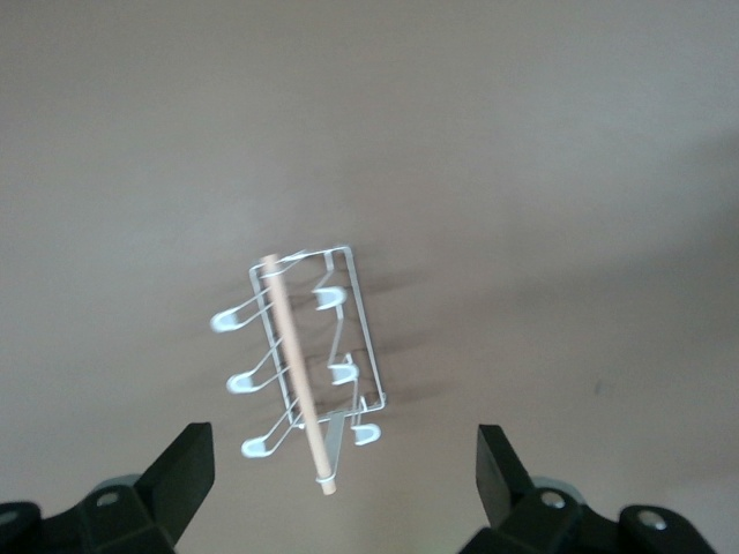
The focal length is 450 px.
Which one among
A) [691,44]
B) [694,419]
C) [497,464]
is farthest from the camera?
[694,419]

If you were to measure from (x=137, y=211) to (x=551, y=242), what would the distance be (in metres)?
0.557

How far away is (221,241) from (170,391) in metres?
0.226

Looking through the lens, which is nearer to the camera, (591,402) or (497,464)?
(497,464)

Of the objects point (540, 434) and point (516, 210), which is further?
point (540, 434)

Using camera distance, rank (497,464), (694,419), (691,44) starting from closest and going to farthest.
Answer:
(497,464) < (691,44) < (694,419)

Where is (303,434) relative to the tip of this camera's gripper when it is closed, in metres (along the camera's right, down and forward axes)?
(-0.089, 0.155, 0.472)

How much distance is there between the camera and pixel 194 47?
570mm

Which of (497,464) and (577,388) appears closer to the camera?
(497,464)

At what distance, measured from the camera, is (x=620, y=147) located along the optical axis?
22.99 inches

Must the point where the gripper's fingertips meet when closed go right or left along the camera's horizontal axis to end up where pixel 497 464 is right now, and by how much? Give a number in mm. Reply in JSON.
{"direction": "right", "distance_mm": 45}

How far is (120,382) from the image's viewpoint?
24.67 inches

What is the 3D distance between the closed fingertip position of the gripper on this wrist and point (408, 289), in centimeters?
45.1

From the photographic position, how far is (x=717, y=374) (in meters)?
0.622

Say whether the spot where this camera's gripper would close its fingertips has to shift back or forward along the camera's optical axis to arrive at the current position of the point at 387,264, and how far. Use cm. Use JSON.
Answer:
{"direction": "forward", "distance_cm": 44.0}

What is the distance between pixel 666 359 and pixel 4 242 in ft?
3.036

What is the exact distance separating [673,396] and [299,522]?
22.32 inches

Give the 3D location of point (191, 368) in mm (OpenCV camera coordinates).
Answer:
(-255, 122, 624)

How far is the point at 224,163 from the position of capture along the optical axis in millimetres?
589

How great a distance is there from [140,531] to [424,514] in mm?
643

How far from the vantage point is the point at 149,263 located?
606mm

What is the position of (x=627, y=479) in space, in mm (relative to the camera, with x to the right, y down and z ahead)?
(369, 287, 643)

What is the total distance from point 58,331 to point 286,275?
332 mm

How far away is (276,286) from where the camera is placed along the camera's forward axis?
42.4 cm

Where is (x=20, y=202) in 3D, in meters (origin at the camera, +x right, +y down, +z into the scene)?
(-0.474, -0.107, 0.595)

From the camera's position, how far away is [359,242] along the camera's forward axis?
0.601m

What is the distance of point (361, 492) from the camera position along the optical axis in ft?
2.122
